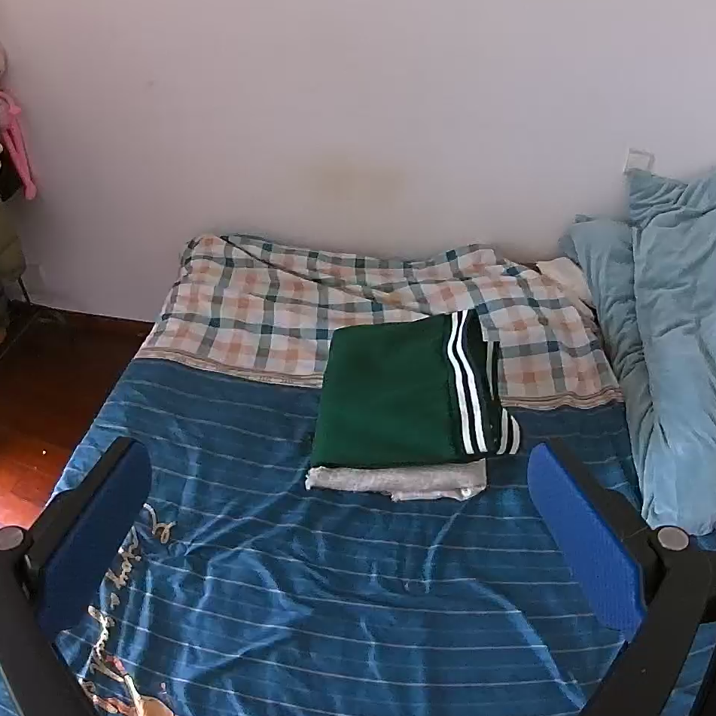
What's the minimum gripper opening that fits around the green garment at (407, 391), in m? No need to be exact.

Approx. 0.30 m.

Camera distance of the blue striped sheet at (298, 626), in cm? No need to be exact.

Approx. 53 cm.

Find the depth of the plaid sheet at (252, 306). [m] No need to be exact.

Approx. 1.08 m.

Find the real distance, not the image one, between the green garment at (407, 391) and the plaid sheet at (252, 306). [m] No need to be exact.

Approx. 0.49 m.

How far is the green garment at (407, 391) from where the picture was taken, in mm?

Approx. 741 mm.

